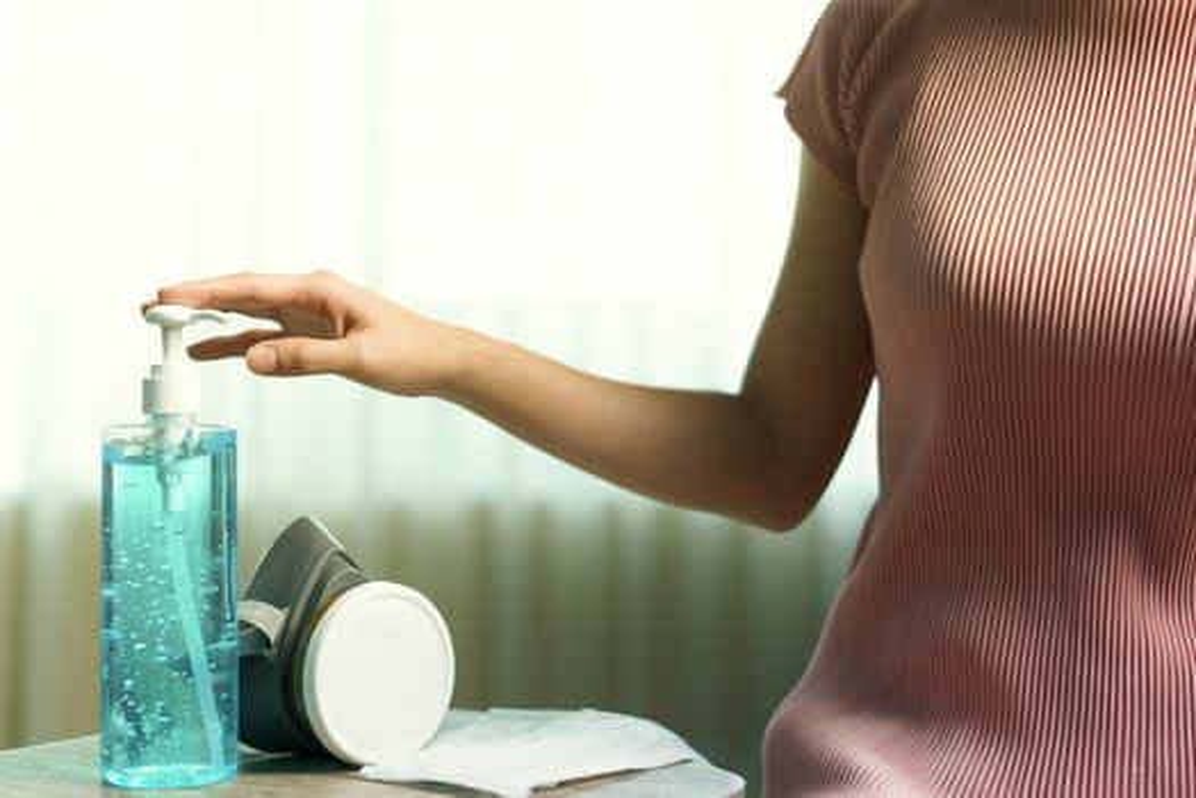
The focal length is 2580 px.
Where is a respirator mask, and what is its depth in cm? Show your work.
Location: (338, 655)
Endpoints: (263, 559), (411, 748)
Size in pixels = √((411 − 263)² + (748 − 559)²) = 240 px
Actual size ≈ 11.7 cm
Distance from the camera = focal length × actual size ÷ size in pixels = 2580 × 11.7 ÷ 240 = 125.8 cm
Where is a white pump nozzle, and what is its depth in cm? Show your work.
Location: (174, 363)
Endpoints: (165, 413), (183, 306)
Size in pixels = √((183 − 165)² + (413 − 306)²) = 109 px
Actual size ≈ 5.0 cm
Distance from the camera = focal length × actual size ÷ size in pixels = 2580 × 5.0 ÷ 109 = 118.3 cm
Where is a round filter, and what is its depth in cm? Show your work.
Location: (377, 673)
Endpoints: (358, 762), (397, 584)
Size in pixels = √((397 − 358)² + (762 − 584)²) = 182 px
Actual size ≈ 8.8 cm
Distance from the camera = focal length × actual size ÷ size in pixels = 2580 × 8.8 ÷ 182 = 124.7 cm
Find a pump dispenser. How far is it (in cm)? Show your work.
Location: (169, 584)
Endpoints: (165, 785), (174, 306)
Size in pixels = √((174 − 165)² + (785 − 306)²) = 479 px
Actual size ≈ 22.2 cm
Distance from the camera = focal length × actual size ÷ size in pixels = 2580 × 22.2 ÷ 479 = 119.6 cm
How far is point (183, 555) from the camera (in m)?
1.197
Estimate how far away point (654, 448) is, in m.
1.403
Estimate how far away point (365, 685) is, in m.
1.243
